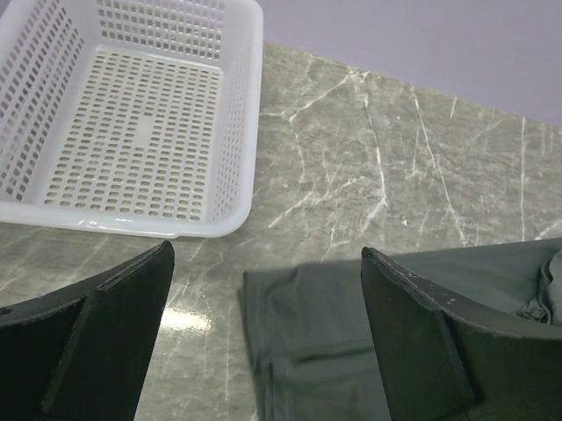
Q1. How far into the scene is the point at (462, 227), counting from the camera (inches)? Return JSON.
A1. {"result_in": 19.8}

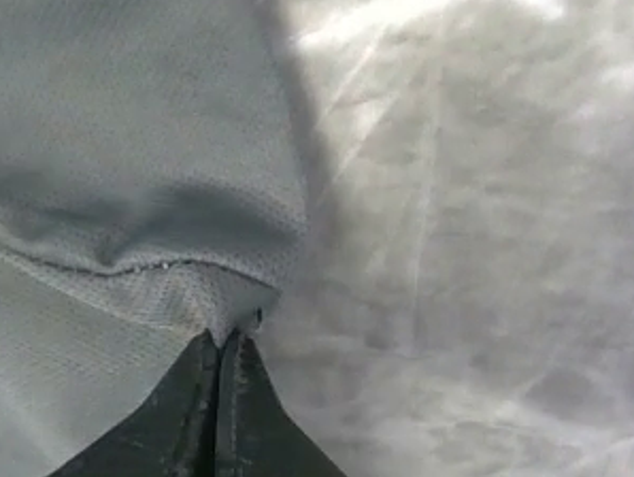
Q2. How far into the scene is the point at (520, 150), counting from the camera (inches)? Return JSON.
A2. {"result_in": 5.7}

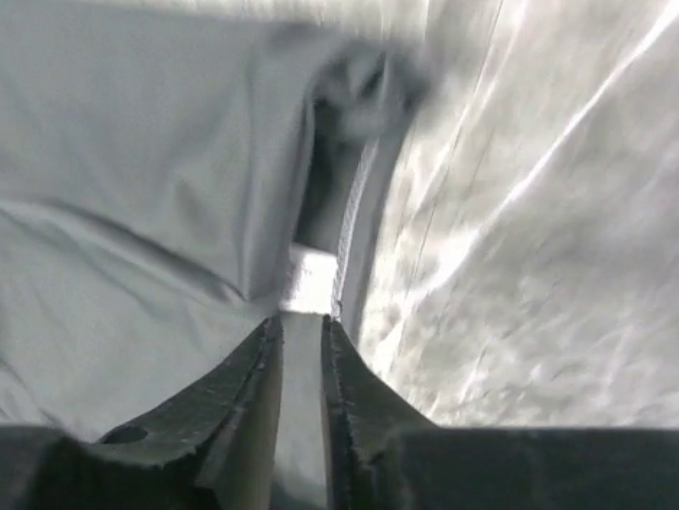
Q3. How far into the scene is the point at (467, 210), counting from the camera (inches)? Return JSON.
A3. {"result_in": 7.0}

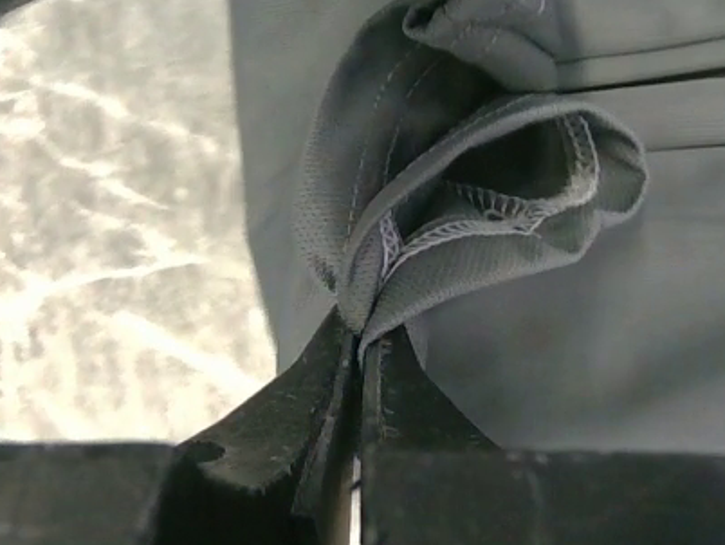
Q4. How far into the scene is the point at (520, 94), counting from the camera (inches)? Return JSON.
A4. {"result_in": 6.1}

